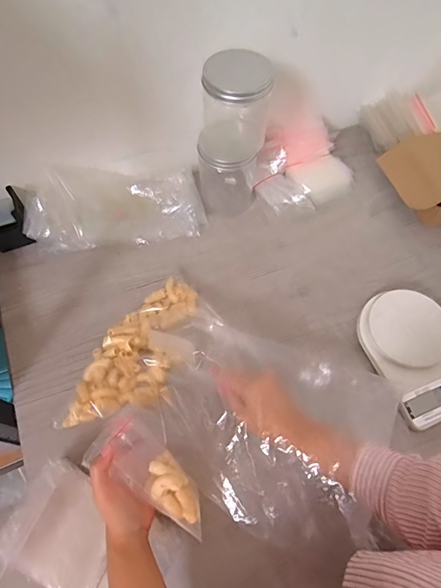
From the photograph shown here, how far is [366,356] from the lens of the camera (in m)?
0.551

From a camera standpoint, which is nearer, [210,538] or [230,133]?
[210,538]

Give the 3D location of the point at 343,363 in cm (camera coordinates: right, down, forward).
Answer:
(17.3, 9.8, 54.5)

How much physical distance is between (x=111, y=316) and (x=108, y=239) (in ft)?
0.442

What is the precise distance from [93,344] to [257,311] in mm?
248

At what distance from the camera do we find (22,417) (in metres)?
0.521

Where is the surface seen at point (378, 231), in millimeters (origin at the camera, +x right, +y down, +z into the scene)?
(269, -107, 661)

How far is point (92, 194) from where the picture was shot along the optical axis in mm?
632

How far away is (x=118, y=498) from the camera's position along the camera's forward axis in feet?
1.255

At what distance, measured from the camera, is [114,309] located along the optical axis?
59.3 cm

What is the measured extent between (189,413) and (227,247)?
0.294 metres

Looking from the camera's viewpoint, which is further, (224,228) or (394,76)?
(394,76)

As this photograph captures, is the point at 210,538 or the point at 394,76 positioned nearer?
the point at 210,538

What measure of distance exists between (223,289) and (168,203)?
0.583 ft

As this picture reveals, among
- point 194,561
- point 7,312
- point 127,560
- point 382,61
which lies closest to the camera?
point 127,560

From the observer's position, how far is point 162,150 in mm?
656

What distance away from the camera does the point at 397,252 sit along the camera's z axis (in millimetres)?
646

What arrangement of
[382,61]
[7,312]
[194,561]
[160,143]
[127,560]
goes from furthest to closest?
[382,61] > [160,143] > [7,312] > [194,561] > [127,560]

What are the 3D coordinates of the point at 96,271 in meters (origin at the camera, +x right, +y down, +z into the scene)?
(-0.199, -0.036, 0.621)

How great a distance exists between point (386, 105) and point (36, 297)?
2.377 ft

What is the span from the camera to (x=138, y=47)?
50.8 centimetres

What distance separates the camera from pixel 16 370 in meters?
0.549

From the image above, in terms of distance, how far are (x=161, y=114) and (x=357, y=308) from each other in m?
0.429
